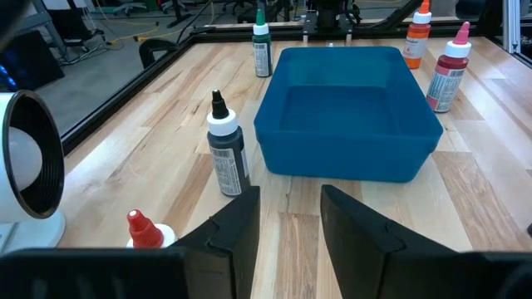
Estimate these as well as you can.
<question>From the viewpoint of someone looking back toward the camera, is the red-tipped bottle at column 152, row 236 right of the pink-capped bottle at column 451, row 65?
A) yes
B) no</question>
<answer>A</answer>
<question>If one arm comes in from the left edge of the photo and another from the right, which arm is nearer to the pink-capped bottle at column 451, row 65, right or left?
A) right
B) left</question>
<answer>A</answer>
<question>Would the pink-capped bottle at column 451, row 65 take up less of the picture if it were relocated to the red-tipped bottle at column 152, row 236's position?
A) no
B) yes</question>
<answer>A</answer>
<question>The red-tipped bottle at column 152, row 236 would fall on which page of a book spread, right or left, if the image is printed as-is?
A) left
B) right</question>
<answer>A</answer>
